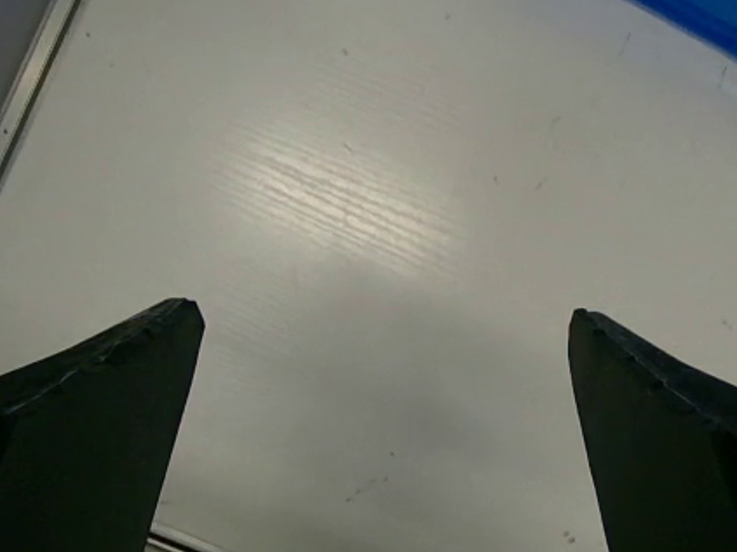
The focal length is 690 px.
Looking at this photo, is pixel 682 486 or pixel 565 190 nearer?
pixel 682 486

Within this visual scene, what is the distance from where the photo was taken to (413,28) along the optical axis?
399 millimetres

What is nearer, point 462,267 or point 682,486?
point 682,486

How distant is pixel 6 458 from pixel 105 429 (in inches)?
1.02

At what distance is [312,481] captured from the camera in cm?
40.6

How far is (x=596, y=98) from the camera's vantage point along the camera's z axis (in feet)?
1.311

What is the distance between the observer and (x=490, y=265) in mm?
402

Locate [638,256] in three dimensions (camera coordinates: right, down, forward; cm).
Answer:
(16.2, -1.2, 40.2)

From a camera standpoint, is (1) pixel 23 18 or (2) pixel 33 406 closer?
(2) pixel 33 406

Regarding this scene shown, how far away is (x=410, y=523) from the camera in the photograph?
407 mm

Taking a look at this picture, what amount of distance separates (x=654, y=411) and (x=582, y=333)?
1.59 inches

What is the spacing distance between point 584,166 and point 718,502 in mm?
349

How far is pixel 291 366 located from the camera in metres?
0.405

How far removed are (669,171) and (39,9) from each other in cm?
39.2

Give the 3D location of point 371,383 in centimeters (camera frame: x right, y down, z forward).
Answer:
(0.3, 6.3, 40.5)

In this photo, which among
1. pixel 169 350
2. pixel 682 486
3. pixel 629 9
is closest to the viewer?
pixel 682 486

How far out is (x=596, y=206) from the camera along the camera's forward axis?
401 mm

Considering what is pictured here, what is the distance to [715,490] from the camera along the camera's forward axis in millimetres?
77

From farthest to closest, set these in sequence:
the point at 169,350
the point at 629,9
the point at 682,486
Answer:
the point at 629,9 → the point at 169,350 → the point at 682,486

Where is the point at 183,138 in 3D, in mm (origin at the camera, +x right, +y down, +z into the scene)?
(-107, -80, 401)

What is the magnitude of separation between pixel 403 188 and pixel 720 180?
0.634 feet

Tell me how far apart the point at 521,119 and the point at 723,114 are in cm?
12.5

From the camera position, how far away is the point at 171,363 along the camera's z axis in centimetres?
13.9
